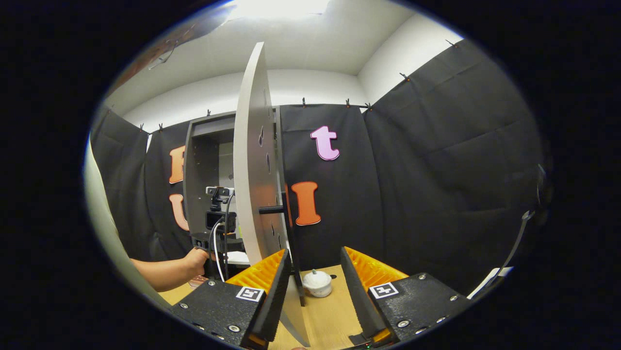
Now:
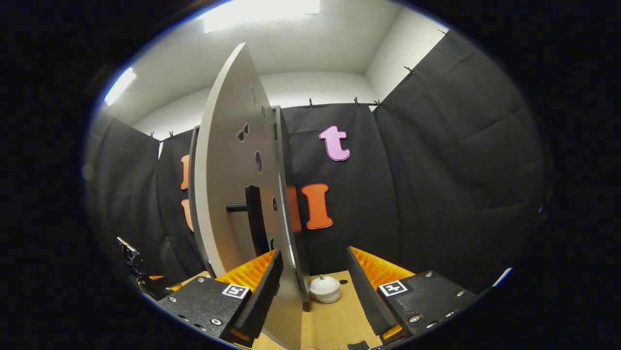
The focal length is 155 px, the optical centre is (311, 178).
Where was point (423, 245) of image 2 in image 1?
[406, 242]
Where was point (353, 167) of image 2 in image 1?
[341, 167]
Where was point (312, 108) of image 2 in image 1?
[305, 107]
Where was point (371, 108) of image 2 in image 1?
[362, 110]
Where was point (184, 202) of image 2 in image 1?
[173, 197]
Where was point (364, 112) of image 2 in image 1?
[355, 114]
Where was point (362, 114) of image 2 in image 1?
[352, 116]
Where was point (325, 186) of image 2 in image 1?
[314, 184]
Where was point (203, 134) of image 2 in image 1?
[238, 139]
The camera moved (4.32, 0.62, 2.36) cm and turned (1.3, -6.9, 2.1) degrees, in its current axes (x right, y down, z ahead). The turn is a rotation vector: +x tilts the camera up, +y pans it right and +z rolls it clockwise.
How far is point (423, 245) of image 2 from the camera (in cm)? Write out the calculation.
Same point in image 1: (406, 242)
Lens distortion: too large to triangulate
Depth ≈ 51.3 cm
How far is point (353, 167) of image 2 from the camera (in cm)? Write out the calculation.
Same point in image 1: (341, 167)
Lens distortion: small
Corrected for the turn = (341, 167) rotated by (-1.3, 6.9, -2.1) degrees = (360, 169)
Shift in x = 360 − 353 = 7 px, too small to triangulate
Depth ≈ 73.7 cm
